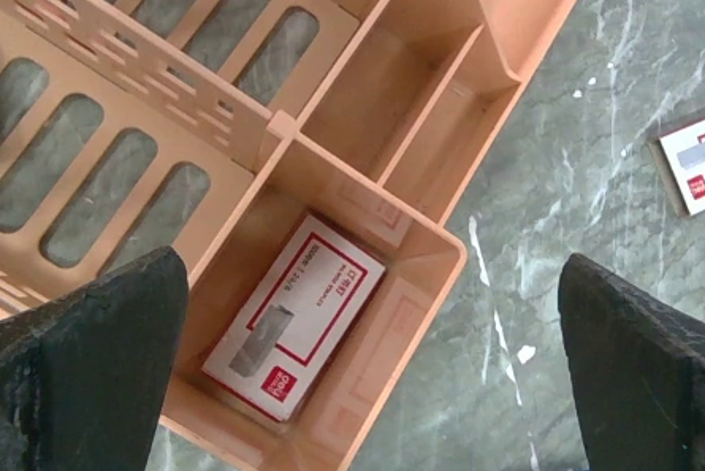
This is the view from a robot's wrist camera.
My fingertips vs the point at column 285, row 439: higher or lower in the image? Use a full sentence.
In the image, the fingertips appear higher than the point at column 285, row 439.
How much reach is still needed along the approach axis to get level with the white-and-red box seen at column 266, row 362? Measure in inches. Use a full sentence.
The axial distance from the jaws to the white-and-red box seen at column 266, row 362 is 1.0 inches.
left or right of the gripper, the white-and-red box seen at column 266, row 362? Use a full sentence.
In this image, the white-and-red box seen at column 266, row 362 sits on the gripper's left.
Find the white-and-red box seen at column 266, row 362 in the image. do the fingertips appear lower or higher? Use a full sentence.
The fingertips are higher in the image.
